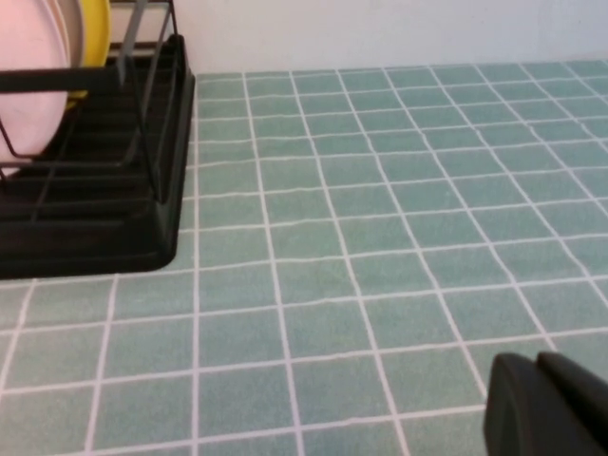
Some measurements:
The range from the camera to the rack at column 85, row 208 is 12.9 inches.
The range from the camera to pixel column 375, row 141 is 17.9 inches.
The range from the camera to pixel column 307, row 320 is 12.2 inches.
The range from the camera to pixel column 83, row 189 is 14.0 inches.
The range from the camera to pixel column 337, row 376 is 11.2 inches.
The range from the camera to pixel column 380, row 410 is 10.7 inches.
